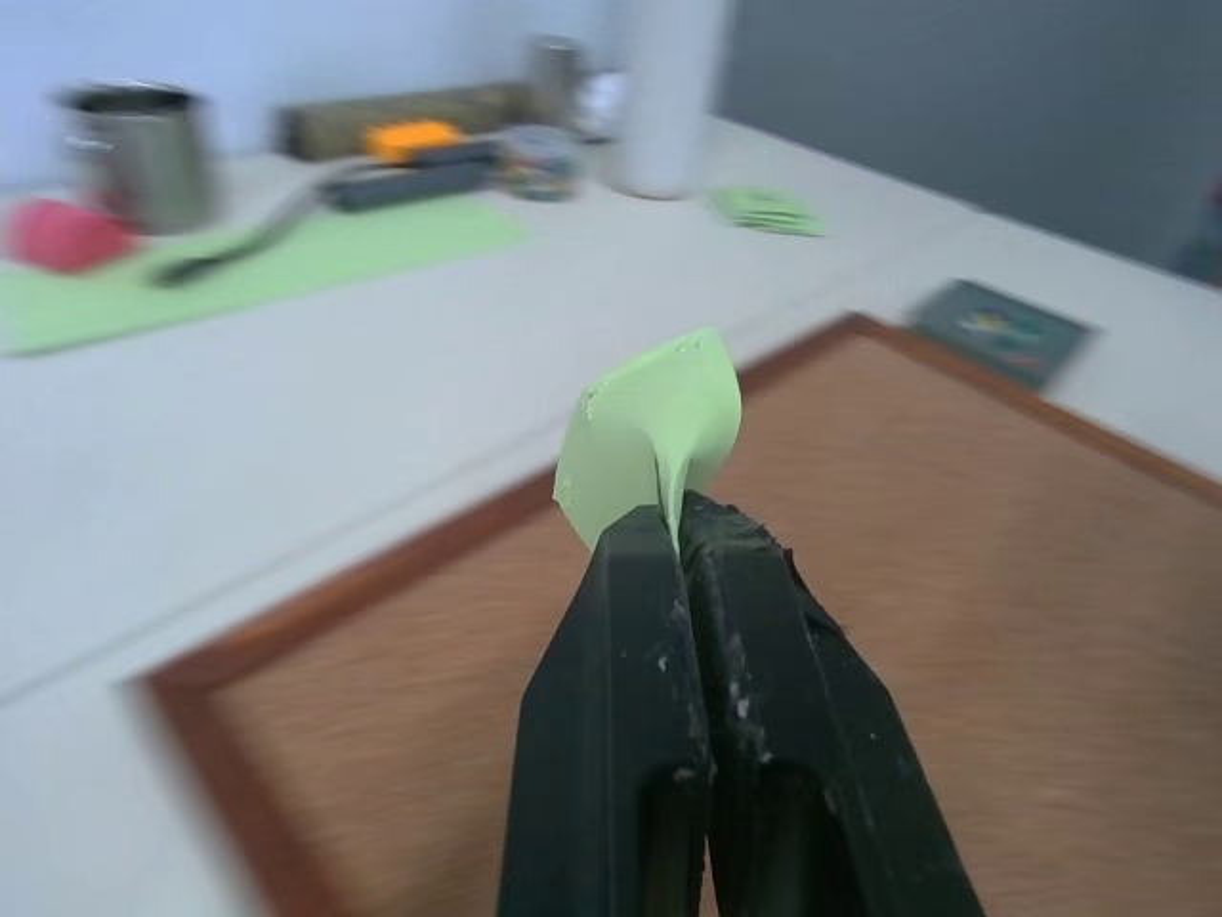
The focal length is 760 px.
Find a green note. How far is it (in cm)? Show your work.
Location: (650, 438)
Endpoints: (579, 400), (712, 473)
Size in pixels = sqrt((712 - 579)^2 + (473 - 400)^2) = 152 px
True size: about 2.3 cm
Distance = focal length * true size / size in pixels = 760 * 2.3 / 152 = 11.5 cm
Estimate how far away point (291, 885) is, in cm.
17.7
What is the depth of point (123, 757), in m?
0.204
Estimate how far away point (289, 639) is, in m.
0.232
